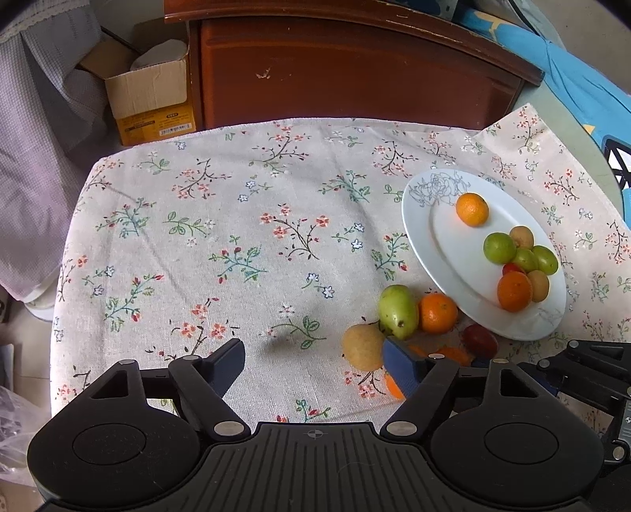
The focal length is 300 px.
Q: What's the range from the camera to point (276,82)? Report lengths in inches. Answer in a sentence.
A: The depth of point (276,82) is 10.0 in.
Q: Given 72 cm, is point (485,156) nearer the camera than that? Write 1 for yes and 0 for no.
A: 1
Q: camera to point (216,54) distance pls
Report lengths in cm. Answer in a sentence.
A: From the viewpoint of this photo, point (216,54) is 20.9 cm away.
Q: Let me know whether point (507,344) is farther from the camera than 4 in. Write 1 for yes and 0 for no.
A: 1
